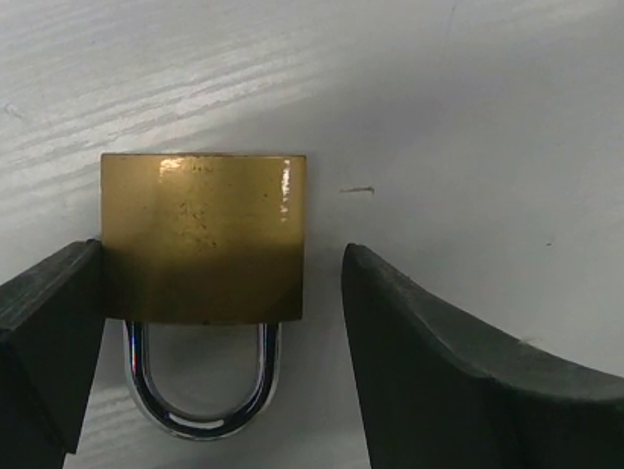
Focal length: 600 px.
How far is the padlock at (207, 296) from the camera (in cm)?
14.5
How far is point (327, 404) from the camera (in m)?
0.15
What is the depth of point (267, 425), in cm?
15.6
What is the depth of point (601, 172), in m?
0.15
